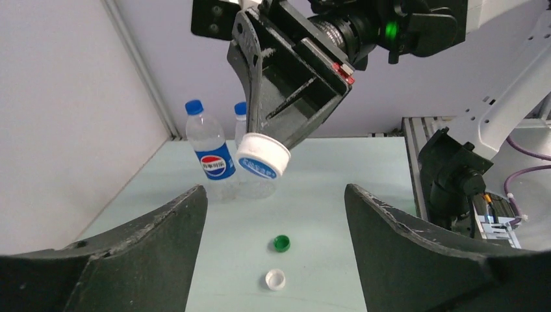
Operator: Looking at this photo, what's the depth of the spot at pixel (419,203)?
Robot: 20.4 in, roughly.
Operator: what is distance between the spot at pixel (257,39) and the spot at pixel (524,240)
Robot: 19.9 in or so.
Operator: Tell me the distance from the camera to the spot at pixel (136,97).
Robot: It's about 32.2 in away.
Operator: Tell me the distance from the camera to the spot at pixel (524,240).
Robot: 16.9 in from the camera.
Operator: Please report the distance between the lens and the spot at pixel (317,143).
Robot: 28.9 in, roughly.
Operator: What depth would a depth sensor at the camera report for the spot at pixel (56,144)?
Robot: It's about 23.8 in away.
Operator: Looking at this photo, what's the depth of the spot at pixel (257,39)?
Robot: 7.9 in.
